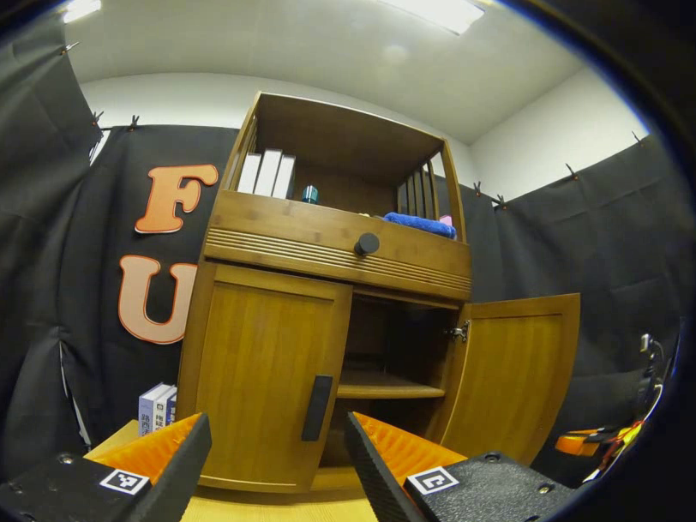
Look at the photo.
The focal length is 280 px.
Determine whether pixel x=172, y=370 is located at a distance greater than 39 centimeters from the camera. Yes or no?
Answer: yes
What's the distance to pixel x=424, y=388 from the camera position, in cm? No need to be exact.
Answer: 54 centimeters
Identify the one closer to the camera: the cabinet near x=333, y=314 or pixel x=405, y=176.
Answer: the cabinet near x=333, y=314
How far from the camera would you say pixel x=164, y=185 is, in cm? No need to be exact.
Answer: 77 centimeters
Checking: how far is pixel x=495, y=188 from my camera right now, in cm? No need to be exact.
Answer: 211 centimeters
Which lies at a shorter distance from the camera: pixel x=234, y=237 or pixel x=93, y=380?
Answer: pixel x=234, y=237
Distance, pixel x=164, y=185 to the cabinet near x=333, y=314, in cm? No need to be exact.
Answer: 79 centimeters
